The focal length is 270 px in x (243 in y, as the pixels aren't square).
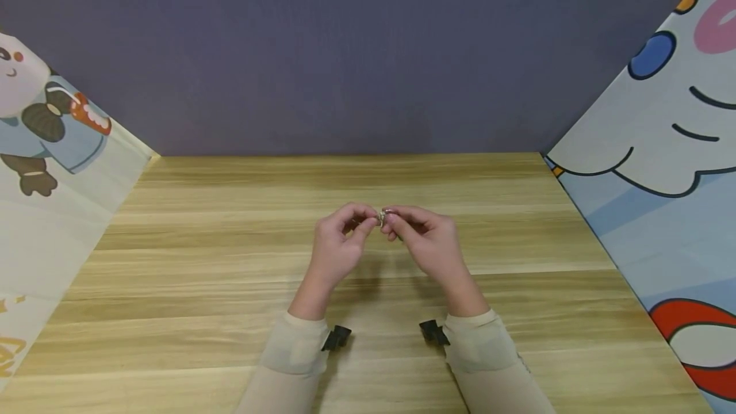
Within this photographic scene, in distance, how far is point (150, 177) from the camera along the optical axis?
62.8 cm

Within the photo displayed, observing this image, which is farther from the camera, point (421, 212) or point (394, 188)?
point (394, 188)

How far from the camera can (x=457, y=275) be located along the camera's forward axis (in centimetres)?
33.1

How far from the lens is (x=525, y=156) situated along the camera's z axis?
715 mm

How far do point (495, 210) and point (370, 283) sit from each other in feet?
1.09

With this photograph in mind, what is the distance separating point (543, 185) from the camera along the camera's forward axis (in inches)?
25.38

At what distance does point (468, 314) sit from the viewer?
1.092ft

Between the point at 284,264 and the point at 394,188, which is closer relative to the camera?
the point at 284,264

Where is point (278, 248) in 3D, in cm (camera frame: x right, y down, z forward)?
(-16.7, 8.9, 51.9)

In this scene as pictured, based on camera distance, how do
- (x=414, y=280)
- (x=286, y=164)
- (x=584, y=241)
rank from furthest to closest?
(x=286, y=164)
(x=584, y=241)
(x=414, y=280)

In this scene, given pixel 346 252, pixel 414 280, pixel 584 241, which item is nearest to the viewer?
pixel 346 252

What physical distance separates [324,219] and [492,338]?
0.25 meters

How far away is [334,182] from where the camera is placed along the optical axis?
2.085 feet

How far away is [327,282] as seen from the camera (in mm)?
336

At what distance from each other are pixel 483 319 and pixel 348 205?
0.744 feet

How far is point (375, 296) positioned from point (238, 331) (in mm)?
230

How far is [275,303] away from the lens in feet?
1.49

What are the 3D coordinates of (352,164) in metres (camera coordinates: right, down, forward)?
(-0.034, -0.124, 0.698)

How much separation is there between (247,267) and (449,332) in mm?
362

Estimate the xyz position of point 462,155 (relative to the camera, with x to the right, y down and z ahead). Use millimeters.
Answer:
(265, -157, 730)

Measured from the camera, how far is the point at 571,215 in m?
0.59

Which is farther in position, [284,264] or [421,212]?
[284,264]

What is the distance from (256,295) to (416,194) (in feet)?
1.31
